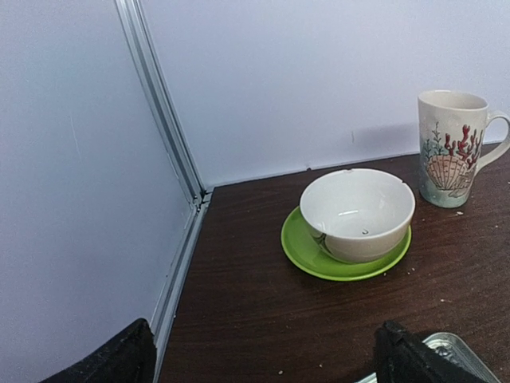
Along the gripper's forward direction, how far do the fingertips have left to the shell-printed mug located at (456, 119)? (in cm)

18.4 cm

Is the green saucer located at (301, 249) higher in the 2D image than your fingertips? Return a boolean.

true

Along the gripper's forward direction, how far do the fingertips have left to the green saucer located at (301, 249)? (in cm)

18.4 cm

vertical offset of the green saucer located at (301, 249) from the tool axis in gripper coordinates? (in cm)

down by 8.6 cm

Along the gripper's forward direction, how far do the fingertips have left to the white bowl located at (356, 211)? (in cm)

21.1 cm

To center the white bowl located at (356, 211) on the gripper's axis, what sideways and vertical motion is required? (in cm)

right by 11.0 cm, down by 5.2 cm

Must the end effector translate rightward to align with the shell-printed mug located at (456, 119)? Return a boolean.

true

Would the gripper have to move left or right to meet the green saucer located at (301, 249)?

right

